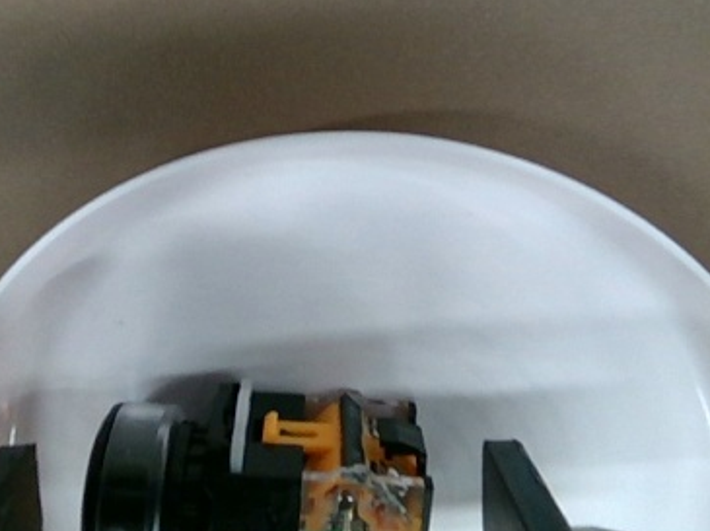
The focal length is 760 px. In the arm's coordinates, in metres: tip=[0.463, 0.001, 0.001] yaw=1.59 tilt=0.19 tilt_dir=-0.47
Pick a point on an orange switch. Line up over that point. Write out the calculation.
Orange switch: pixel (265, 500)
Where the gripper would land: (259, 455)
Error right in the picture ≈ 0.004 m
Error up in the picture ≈ 0.006 m (as if seen from straight overhead; perspective puts the point's pixel below the landing spot)
Picture right, in the arm's axes = (cos(yaw), sin(yaw)) = (cos(1.59), sin(1.59)) = (-0.019, 1.000)
Picture up, in the arm's axes = (-sin(yaw), cos(yaw)) = (-1.000, -0.019)
Move = error right × picture right + error up × picture up = 0.004 × (-0.019, 1.000) + 0.006 × (-1.000, -0.019) = (-0.006, 0.004) m
Target = tip + move = (0.463, 0.001) + (-0.006, 0.004) = (0.457, 0.005) m
Length of the move = √((-0.006)² + 0.004²) = 0.007 m
Already lined up (within 0.02 m)? 0.007 < 0.02, so yes
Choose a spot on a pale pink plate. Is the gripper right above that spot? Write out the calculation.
Pale pink plate: pixel (364, 199)
Where the gripper would land: (259, 455)
Error right in the picture ≈ 0.022 m
Error up in the picture ≈ 0.059 m
Picture right, in the arm's axes = (cos(yaw), sin(yaw)) = (cos(1.59), sin(1.59)) = (-0.019, 1.000)
Picture up, in the arm's axes = (-sin(yaw), cos(yaw)) = (-1.000, -0.019)
Move = error right × picture right + error up × picture up = 0.022 × (-0.019, 1.000) + 0.059 × (-1.000, -0.019) = (-0.059, 0.021) m
Target = tip + move = (0.463, 0.001) + (-0.059, 0.021) = (0.404, 0.022) m
Length of the move = √((-0.059)² + 0.021²) = 0.063 m
Lined up (within 0.02 m)? 0.063 ≥ 0.02, so no
